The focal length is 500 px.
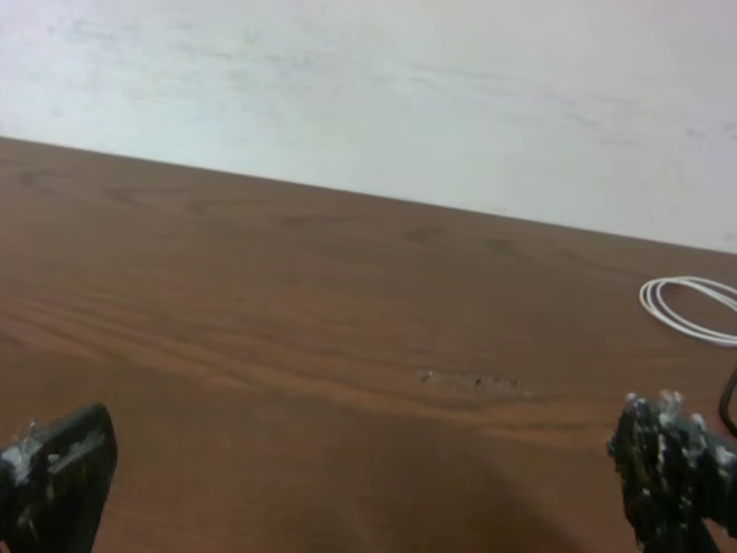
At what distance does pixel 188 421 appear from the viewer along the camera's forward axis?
11.74 inches

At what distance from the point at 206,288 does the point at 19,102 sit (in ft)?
1.41

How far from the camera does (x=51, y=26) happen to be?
0.56 m

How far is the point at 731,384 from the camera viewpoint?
1.278 feet

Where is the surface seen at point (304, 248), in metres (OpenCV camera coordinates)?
(-0.063, -0.028, 0.491)

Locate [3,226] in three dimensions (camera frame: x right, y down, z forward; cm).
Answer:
(-34.3, -4.7, 45.4)

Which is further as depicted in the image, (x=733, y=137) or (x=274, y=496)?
(x=733, y=137)

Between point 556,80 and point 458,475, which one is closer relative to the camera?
point 458,475

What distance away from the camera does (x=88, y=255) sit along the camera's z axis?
1.420ft

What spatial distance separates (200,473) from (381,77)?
0.44 metres

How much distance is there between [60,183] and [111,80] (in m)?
0.14

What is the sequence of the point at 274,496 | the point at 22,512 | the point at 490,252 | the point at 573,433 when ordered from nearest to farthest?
the point at 22,512 → the point at 274,496 → the point at 573,433 → the point at 490,252

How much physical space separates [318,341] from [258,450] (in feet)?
0.35

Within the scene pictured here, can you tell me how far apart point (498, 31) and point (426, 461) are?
17.17 inches

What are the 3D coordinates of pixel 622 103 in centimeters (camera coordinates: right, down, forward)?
(27.2, -18.5, 53.8)

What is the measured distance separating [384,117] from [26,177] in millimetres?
411

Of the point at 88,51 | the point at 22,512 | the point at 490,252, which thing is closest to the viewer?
the point at 22,512

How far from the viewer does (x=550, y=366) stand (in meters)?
0.39

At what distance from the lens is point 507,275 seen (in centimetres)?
49.5

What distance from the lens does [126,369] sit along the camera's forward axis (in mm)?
327

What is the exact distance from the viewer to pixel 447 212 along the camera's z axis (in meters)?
0.60

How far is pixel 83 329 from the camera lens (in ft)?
1.16

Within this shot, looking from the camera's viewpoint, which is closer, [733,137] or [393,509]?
[393,509]
